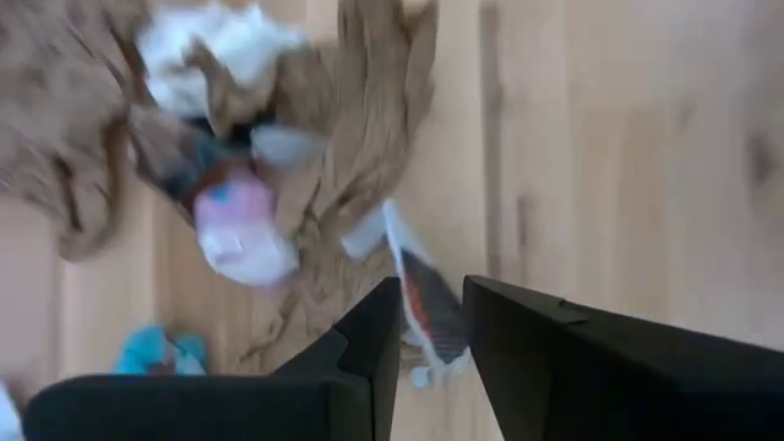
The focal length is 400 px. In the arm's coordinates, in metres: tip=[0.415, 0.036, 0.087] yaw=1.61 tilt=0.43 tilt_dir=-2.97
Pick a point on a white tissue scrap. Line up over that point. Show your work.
White tissue scrap: pixel (246, 38)
Where the gripper would land: (427, 277)
Gap right in the image: about -0.084 m
Gap up in the image: about 0.109 m
Image right, in the arm's axes = (cos(yaw), sin(yaw)) = (cos(1.61), sin(1.61)) = (-0.039, 0.999)
Image up, in the arm's axes = (-sin(yaw), cos(yaw)) = (-0.999, -0.039)
Move = gap right * image right + gap up * image up = -0.084 * (-0.039, 0.999) + 0.109 * (-0.999, -0.039) = (-0.106, -0.088) m
Goal = tip + move = (0.415, 0.036) + (-0.106, -0.088) = (0.309, -0.052) m
Distance to move = sqrt((-0.106)^2 + (-0.088)^2) = 0.138 m
Lined up before the move (within 0.02 m)? 0.138 >= 0.02, so no
